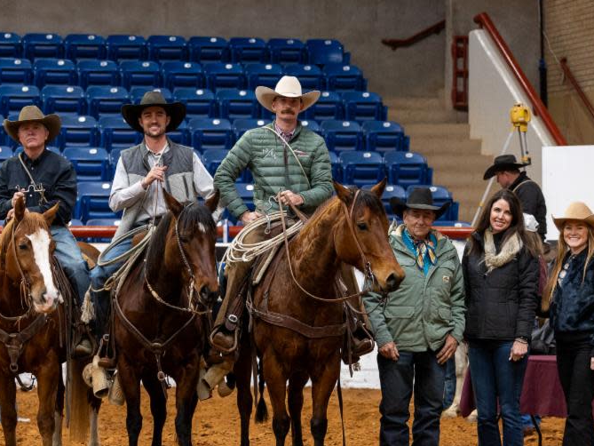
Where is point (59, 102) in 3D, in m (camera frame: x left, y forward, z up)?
(3.36, 17.05, 1.70)

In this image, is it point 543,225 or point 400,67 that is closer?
point 543,225

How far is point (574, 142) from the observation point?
18.2 metres

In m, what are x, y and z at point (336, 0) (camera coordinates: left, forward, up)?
(-0.68, 21.09, 3.81)

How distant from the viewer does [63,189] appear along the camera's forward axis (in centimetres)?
804

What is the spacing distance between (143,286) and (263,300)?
0.75m

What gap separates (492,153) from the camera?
18.5 metres

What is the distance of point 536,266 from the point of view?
745 cm

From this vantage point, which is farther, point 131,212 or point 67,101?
point 67,101

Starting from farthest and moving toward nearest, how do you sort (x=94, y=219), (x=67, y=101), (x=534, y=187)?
(x=67, y=101) → (x=94, y=219) → (x=534, y=187)

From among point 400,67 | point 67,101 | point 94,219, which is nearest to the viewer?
point 94,219

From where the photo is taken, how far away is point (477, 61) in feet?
61.9

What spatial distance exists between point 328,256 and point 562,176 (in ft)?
19.9

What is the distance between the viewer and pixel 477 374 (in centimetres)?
755

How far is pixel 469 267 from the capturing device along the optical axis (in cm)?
762

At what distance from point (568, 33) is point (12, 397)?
13.1m

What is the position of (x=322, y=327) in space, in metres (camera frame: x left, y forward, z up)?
(-0.15, 7.22, -0.62)

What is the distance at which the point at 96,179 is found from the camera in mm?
15435

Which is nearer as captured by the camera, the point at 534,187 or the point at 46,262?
the point at 46,262

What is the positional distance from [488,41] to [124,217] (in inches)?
456

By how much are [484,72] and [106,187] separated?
6.70m

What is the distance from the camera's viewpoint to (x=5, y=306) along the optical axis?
745 centimetres

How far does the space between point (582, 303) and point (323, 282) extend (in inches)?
60.2
